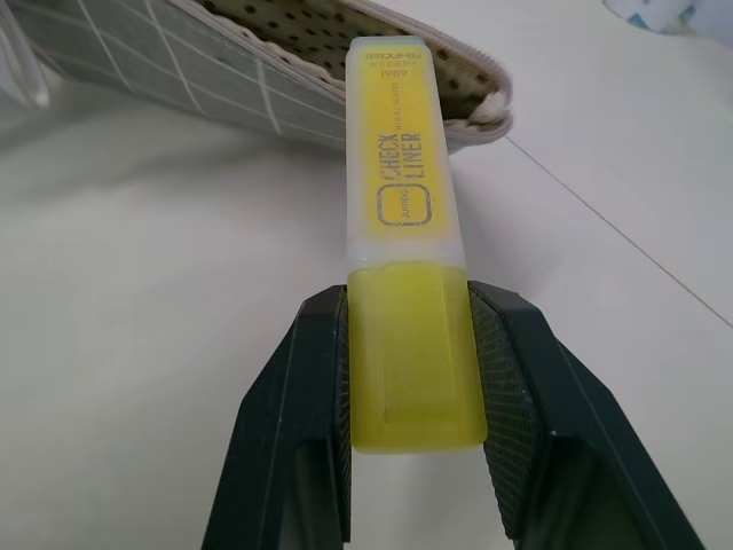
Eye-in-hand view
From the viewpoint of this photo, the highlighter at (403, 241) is 9.6 cm away.
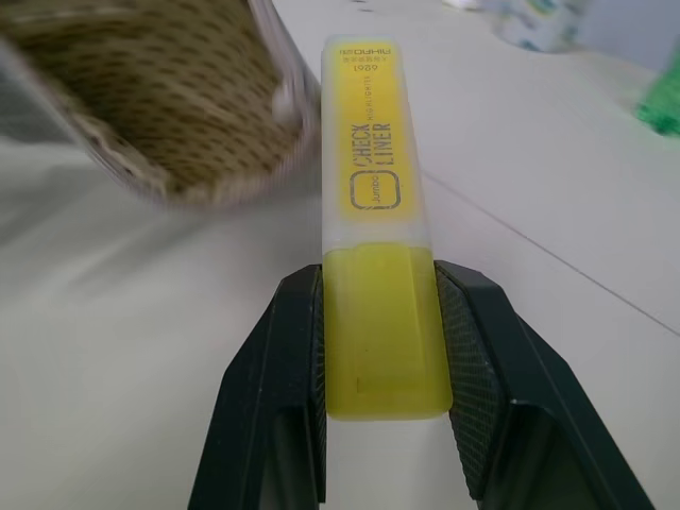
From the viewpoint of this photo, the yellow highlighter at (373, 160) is 10.7 cm away.
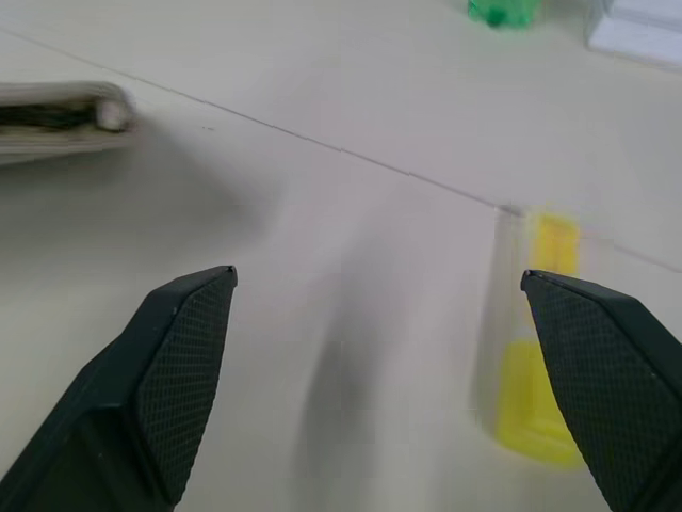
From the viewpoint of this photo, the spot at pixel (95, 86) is 14.5 cm away.
